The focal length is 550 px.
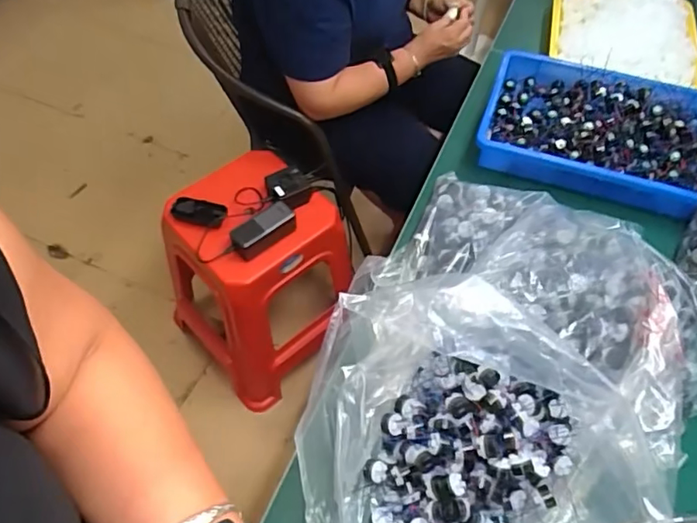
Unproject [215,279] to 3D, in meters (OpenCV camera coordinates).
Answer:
(-0.265, 0.036, 1.091)

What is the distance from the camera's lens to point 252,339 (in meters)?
1.294

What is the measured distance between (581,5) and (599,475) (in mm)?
1020

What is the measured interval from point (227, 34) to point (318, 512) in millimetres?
1202

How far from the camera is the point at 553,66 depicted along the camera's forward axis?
0.968 metres

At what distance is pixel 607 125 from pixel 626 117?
0.112 feet

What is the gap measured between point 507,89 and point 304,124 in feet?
1.426

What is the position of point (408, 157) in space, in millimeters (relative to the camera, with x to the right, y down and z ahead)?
(163, -283, 1487)

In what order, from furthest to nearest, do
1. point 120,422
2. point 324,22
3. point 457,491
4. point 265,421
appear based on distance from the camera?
point 265,421
point 324,22
point 457,491
point 120,422

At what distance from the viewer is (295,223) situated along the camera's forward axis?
1.121m

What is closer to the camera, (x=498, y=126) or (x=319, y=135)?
(x=498, y=126)

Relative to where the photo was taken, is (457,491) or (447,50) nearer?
(457,491)

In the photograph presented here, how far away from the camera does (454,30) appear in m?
1.122

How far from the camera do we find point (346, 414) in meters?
0.564

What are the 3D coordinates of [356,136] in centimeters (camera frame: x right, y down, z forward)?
(1.9, -31.0, 136.5)

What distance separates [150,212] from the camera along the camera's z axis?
6.980ft

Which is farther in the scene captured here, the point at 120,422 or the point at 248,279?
the point at 248,279

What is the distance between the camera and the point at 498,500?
0.552 m

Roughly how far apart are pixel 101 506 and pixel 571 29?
3.837ft

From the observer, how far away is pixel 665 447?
0.548m

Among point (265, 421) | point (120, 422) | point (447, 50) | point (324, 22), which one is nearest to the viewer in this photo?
point (120, 422)

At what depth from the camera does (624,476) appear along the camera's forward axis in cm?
52.8
